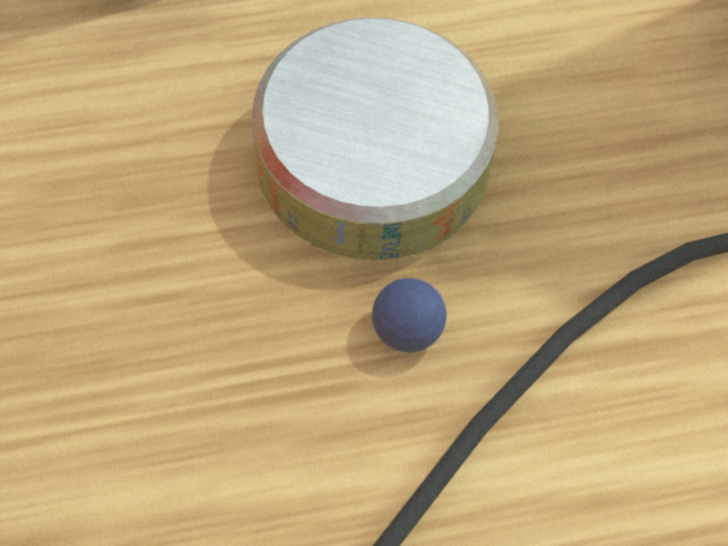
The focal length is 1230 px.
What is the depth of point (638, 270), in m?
0.428
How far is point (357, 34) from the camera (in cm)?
43.5
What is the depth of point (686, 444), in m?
0.406
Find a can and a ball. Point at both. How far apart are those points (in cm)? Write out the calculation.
Can: pixel (374, 137), depth ~ 41.5 cm
Ball: pixel (409, 315), depth ~ 39.8 cm
Gap across the image ~ 6.0 cm
Depth gap = 41.5 - 39.8 = 1.7 cm
Straight-line distance = sqrt(gap across the image**2 + depth gap**2) = sqrt(6.0**2 + 1.7**2) = 6.2 cm
